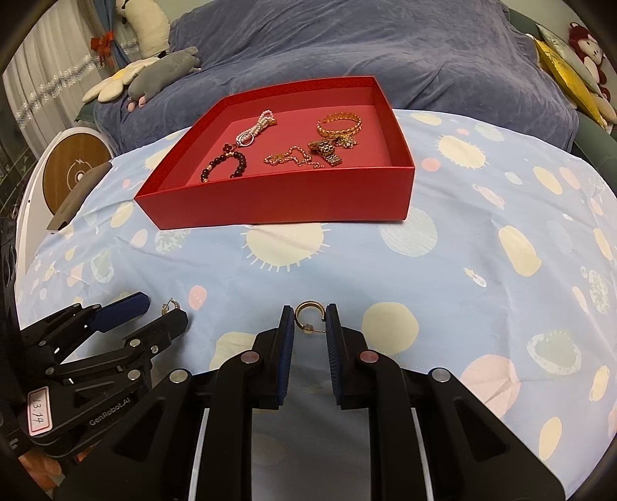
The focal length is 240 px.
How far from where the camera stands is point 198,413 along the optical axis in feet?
0.200

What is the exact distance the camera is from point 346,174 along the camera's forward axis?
0.465ft

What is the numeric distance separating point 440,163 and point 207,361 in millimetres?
271

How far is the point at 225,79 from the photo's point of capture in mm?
672

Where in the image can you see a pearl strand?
[257,125]

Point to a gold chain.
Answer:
[291, 156]

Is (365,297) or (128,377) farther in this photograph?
(365,297)

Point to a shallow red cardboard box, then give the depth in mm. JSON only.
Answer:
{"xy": [285, 200], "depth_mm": 169}

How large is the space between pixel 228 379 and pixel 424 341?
11.1cm

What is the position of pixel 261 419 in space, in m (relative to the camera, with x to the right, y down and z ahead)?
(-0.027, 0.097, 0.109)

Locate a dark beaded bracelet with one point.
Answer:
(226,165)

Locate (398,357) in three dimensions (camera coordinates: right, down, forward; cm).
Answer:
(5.2, 6.2, 12.1)

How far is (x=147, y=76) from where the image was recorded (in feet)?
2.341

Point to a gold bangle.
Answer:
[339, 124]

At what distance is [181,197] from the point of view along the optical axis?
17.3 centimetres

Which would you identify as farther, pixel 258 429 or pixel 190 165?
pixel 190 165

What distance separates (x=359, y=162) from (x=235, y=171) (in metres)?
0.131

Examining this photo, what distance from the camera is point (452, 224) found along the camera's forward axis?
0.545 ft

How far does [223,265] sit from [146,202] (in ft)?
0.336

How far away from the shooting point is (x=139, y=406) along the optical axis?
0.157ft

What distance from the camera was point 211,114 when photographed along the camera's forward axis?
288mm

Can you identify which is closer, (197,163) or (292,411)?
(292,411)
